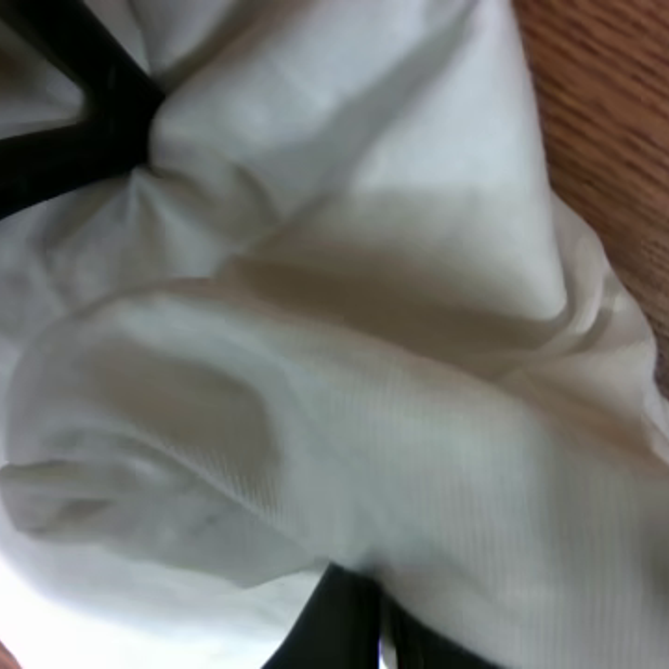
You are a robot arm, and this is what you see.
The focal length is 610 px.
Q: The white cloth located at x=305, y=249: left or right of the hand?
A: Left.
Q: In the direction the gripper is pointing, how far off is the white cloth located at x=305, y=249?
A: 2.9 centimeters.
